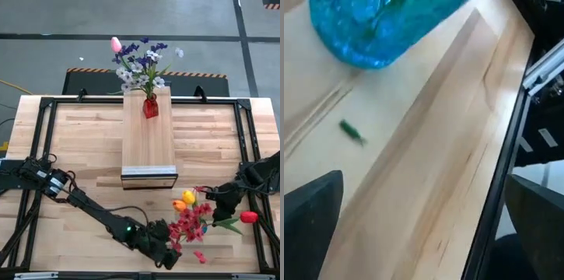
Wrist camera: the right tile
How much further along its pointing direction must the tool tip go to reach the level of the green scrap at pixel <351, 133>? Answer in a sentence.
The green scrap at pixel <351, 133> lies ahead of the gripper tips, along the gripper axis, by 3.7 centimeters.
how far do my fingers have to go to hit the vase at pixel <372, 31>, each way
Answer in a sentence.
Expressed in the hand's own frame, the displacement to the vase at pixel <372, 31> is 2.7 centimeters left, 6.5 centimeters up and 4.4 centimeters forward.
Estimate how far the green scrap at pixel <351, 133> sits to the left or right of the gripper tips. Answer in a sentence.
To line the gripper up with the green scrap at pixel <351, 133>, it needs to move 4.0 centimeters left.
